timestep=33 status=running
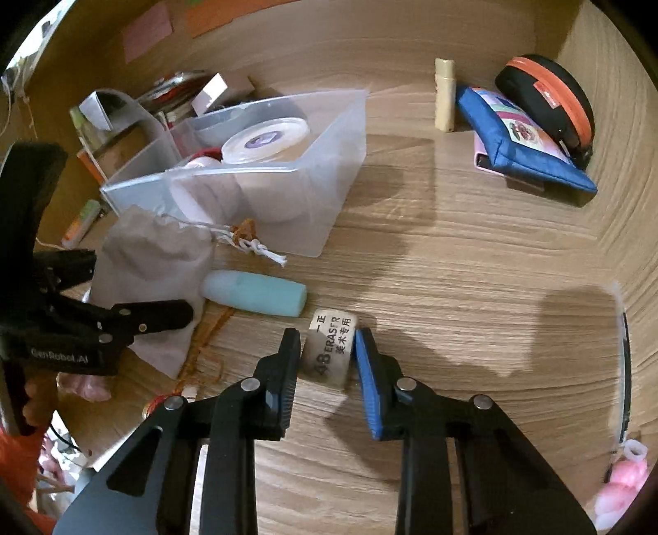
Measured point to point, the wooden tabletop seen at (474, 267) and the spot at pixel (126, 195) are 12 in apart.
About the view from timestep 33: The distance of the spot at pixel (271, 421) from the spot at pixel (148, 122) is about 17 in.
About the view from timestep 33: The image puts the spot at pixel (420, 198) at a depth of 8 in.
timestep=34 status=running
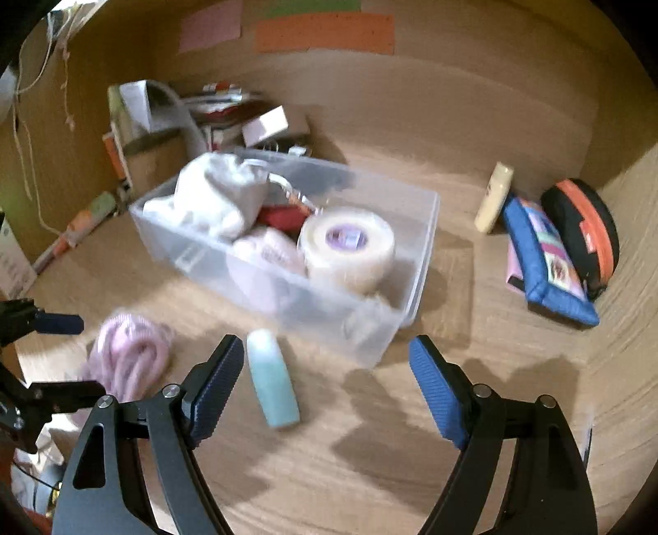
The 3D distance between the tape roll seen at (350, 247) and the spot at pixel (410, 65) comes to 11 in.
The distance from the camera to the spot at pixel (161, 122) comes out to 11 in.
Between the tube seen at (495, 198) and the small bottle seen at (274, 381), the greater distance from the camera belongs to the tube.
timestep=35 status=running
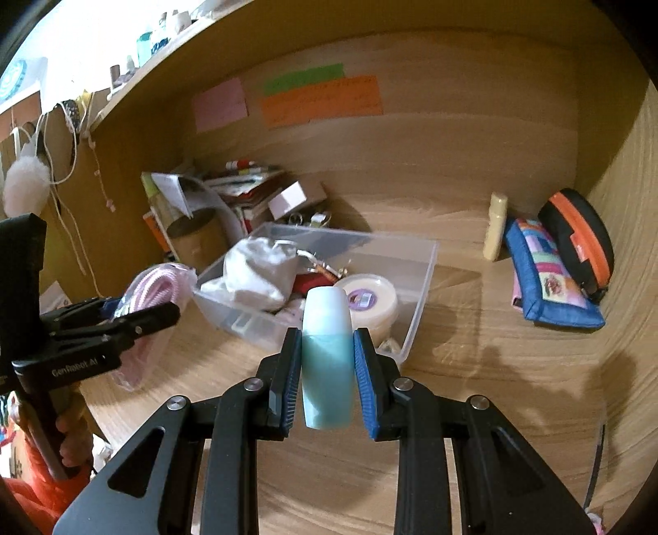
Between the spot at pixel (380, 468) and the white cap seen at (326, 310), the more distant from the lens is the spot at pixel (380, 468).
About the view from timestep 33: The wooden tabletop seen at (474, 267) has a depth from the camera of 6 in.
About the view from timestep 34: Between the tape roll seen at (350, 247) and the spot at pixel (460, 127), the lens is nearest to the tape roll seen at (350, 247).
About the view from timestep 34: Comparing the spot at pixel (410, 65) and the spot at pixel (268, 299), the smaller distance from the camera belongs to the spot at pixel (268, 299).
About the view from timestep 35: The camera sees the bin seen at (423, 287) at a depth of 8 in.
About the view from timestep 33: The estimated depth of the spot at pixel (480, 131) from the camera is 7 in.
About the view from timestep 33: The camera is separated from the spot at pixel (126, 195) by 7 in.
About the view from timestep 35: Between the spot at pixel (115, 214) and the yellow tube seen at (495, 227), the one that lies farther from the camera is the spot at pixel (115, 214).
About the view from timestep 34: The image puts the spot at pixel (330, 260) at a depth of 6 in.
